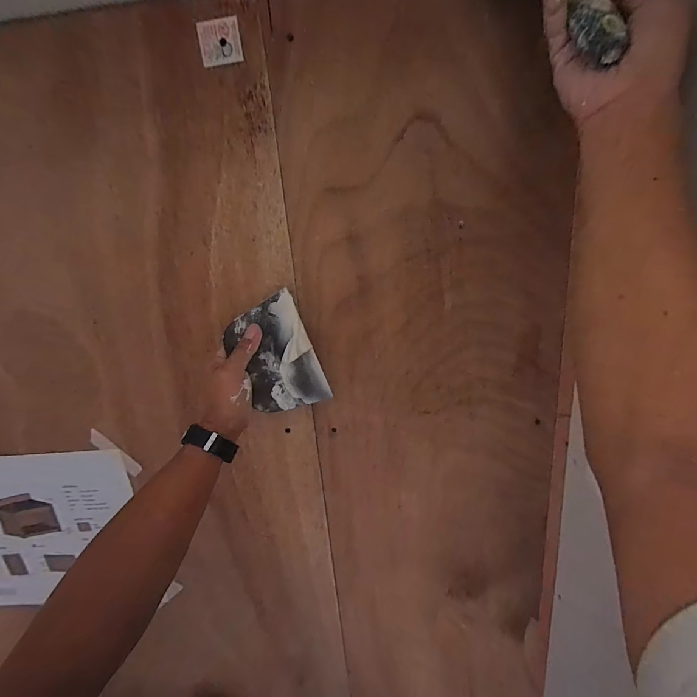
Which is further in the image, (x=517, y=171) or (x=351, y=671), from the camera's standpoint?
(x=351, y=671)

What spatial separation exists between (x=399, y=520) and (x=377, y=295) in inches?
13.83

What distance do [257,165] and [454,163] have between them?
22.9cm

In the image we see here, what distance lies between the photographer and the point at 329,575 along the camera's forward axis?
592 mm

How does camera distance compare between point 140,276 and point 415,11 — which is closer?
point 415,11

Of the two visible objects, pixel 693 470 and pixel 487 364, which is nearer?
pixel 693 470

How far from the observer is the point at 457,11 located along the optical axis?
35.4 cm

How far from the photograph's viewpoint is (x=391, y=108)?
38.7 cm

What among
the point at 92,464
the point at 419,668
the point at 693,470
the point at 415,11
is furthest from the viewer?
the point at 419,668

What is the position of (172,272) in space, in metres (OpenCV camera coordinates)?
(-0.232, -0.101, 0.464)

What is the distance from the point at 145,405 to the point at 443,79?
1.872 feet

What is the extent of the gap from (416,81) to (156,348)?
1.515 feet

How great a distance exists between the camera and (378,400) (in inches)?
19.51

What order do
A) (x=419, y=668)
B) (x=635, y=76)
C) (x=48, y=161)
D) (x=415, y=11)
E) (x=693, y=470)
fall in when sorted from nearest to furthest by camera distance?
(x=693, y=470) → (x=635, y=76) → (x=415, y=11) → (x=48, y=161) → (x=419, y=668)

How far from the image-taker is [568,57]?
287 millimetres

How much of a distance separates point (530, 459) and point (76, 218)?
2.331 feet

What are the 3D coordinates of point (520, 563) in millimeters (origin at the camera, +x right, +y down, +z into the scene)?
(272, 340, 556)

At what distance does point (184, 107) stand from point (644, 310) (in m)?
0.49

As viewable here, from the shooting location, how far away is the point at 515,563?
1.826ft

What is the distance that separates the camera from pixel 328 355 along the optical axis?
0.48 metres

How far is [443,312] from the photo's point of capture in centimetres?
45.4

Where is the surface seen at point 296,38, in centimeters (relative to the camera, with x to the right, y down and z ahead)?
(-5.6, -33.2, 37.6)

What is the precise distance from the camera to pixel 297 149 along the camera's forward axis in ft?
1.33
